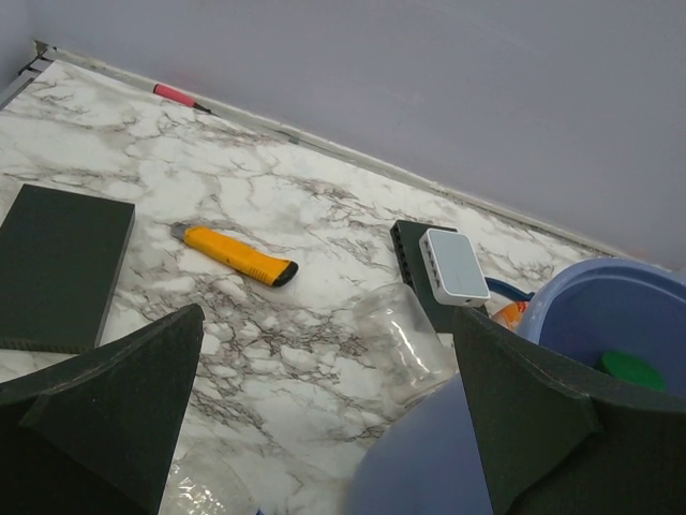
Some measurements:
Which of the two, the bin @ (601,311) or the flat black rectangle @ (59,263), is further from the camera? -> The flat black rectangle.
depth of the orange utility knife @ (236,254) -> 452 millimetres.
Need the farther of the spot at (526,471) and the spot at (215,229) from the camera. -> The spot at (215,229).
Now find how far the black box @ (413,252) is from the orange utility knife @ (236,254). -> 228 millimetres.
